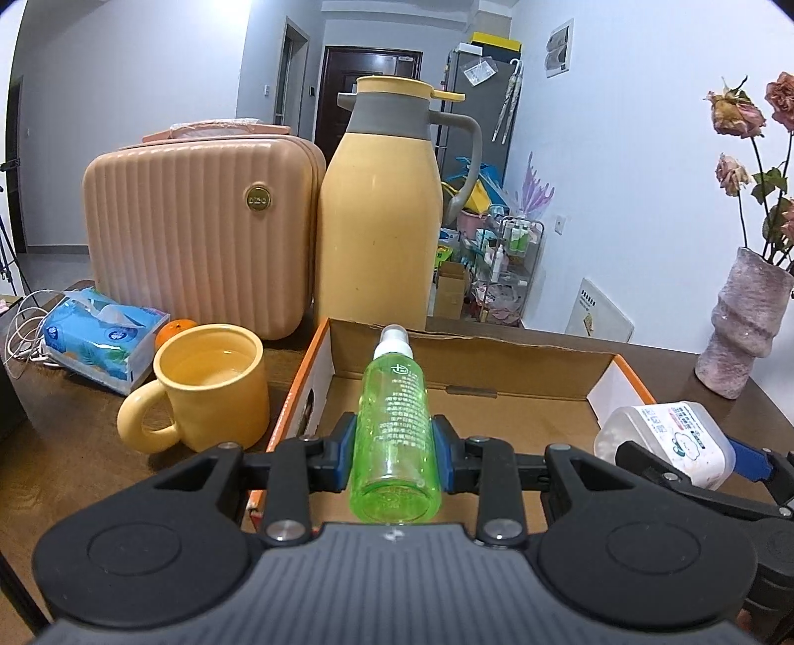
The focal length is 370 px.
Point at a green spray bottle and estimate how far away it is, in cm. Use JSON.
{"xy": [394, 435], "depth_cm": 12.6}
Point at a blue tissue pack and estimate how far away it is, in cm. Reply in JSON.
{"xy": [99, 342], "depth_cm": 28.4}
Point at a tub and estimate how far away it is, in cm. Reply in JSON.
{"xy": [665, 441], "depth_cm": 15.0}
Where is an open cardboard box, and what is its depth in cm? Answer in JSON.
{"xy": [476, 359], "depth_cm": 38.3}
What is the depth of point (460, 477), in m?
0.100
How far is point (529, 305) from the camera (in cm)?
202.5
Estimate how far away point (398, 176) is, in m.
0.345
